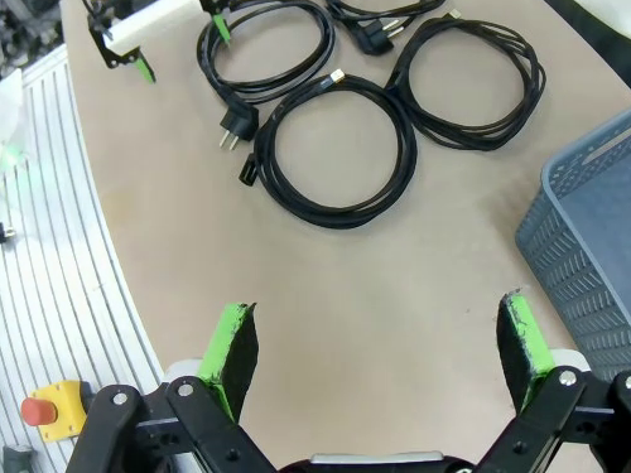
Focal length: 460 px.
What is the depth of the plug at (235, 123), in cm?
48.7
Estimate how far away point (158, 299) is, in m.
0.407
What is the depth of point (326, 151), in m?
0.464
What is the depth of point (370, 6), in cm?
54.6
